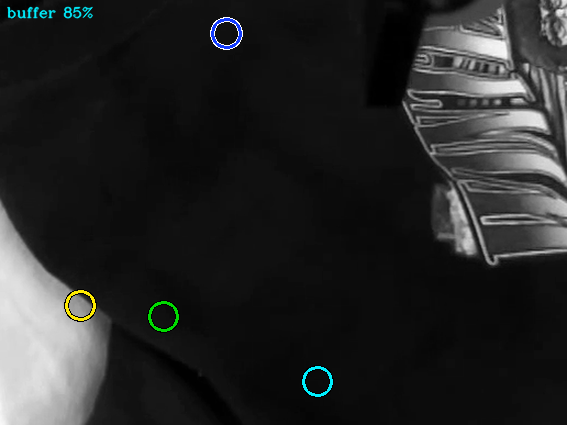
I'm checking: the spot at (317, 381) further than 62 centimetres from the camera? No
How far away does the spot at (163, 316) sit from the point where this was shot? Depth: 25.4 centimetres.
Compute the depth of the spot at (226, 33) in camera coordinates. About 25.3 centimetres from the camera.
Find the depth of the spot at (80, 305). 28.8 centimetres or so.
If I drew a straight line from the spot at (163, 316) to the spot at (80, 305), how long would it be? I'd say 4.8 centimetres.
